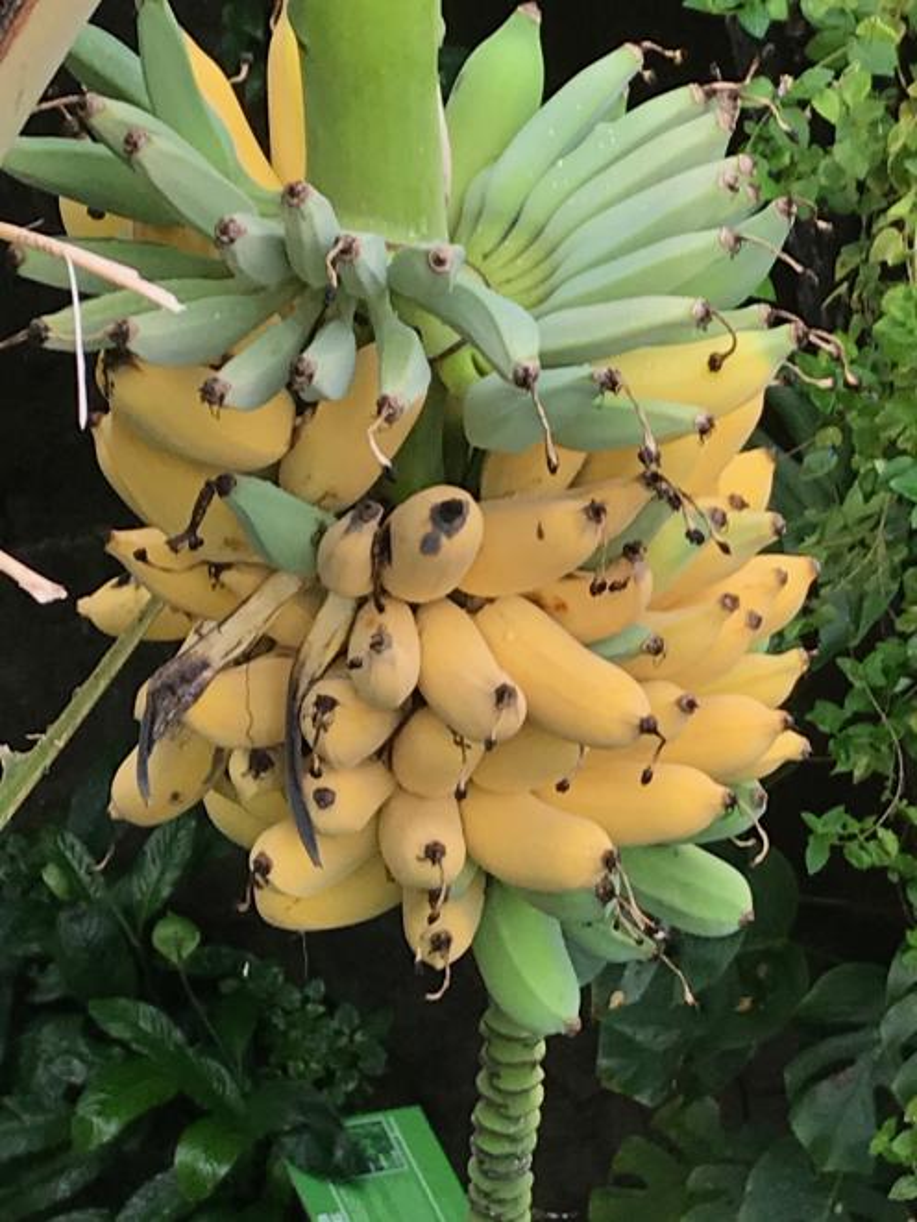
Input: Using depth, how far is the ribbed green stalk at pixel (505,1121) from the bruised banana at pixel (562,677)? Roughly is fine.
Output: Approximately 31 cm.
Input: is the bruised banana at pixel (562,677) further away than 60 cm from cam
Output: Yes.
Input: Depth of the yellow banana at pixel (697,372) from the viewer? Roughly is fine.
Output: Approximately 116 cm.
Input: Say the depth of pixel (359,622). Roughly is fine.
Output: Approximately 117 cm.
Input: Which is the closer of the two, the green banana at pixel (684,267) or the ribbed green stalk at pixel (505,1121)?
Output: The green banana.
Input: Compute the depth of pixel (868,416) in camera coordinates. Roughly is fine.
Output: Approximately 175 cm.
